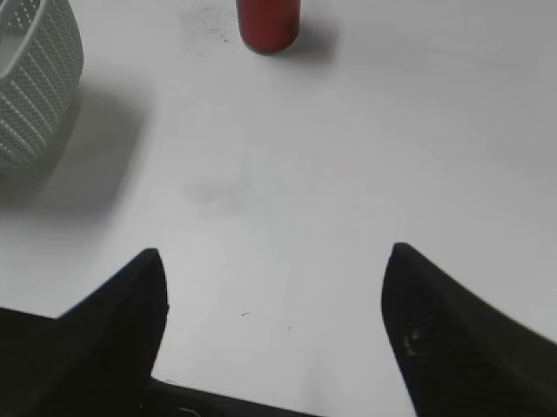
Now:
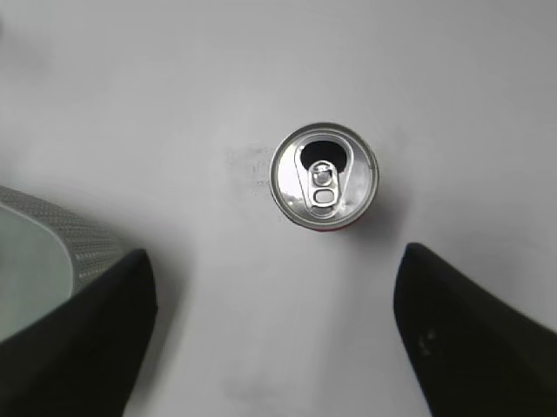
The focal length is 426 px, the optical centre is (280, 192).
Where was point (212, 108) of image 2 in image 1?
out of view
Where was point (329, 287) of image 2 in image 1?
[277, 98]
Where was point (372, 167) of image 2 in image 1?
out of view
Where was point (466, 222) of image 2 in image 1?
[388, 43]
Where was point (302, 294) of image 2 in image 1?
[252, 106]
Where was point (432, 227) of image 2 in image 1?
[362, 48]
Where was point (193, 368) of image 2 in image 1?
[142, 177]
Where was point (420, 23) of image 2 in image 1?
out of view
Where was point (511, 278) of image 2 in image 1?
[432, 77]
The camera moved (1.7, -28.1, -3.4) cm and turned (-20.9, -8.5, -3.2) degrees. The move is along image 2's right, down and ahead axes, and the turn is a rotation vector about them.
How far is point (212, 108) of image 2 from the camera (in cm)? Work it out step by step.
Match in image 1: out of view, so can't triangulate
Depth by eye ≈ 37.1 cm
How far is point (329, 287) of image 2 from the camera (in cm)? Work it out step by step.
Match in image 1: (277, 98)
Lens distortion: small
With the camera's turn undone = (277, 98) rotated by (20.9, 8.5, 3.2) degrees = (357, -89)
Disparity in y = -89 - 287 = -376 px
Pixels from centre = -89 - 192 = -281 px
Depth = (focal length * move down - pixels from centre * move ahead) / disparity = (426 * (-28.1) - (-281) * (-3.4)) / (-376) = (-11970.6 - 955.4) / (-376) = -12926 / (-376) = 34.4 cm
